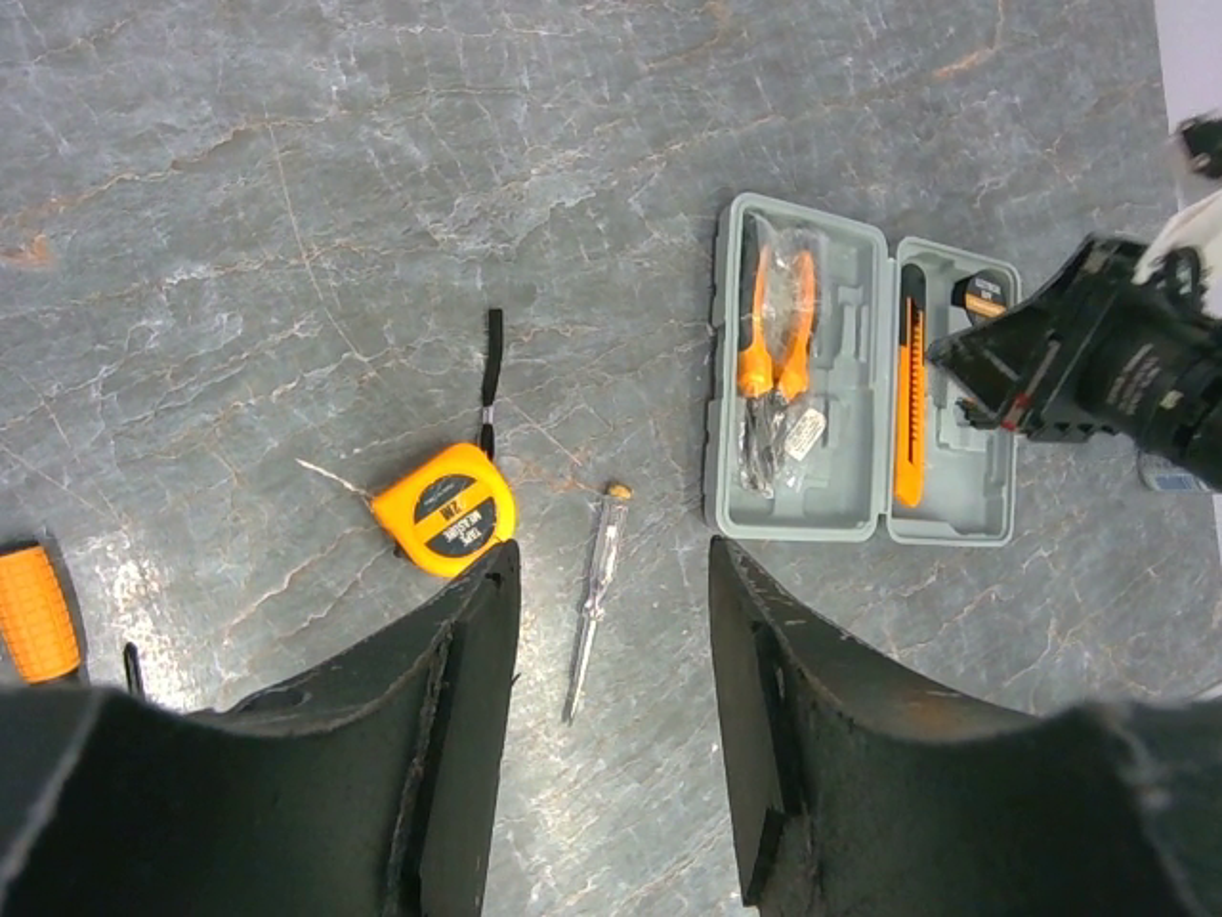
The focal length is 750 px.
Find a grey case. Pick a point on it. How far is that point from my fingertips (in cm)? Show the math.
Where the fingertips would meet: at (612, 559), depth ≈ 14.9 cm
Grey case: at (842, 497), depth ≈ 48.1 cm
Forward = object depth - fingertip depth = 48.1 - 14.9 = 33.2 cm
Right of the fingertips ≈ 14.4 cm
Down from the fingertips ≈ 0.4 cm
Total distance = √(forward² + right² + down²) = √(33.2² + 14.4² + 0.4²) = 36.2 cm
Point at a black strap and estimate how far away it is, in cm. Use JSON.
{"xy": [493, 314], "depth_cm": 39.1}
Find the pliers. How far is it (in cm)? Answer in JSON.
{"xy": [770, 383], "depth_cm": 43.8}
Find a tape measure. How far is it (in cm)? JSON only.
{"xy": [451, 507], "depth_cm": 36.1}
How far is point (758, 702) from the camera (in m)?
0.09
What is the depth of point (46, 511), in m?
0.31
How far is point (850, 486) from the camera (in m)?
0.48
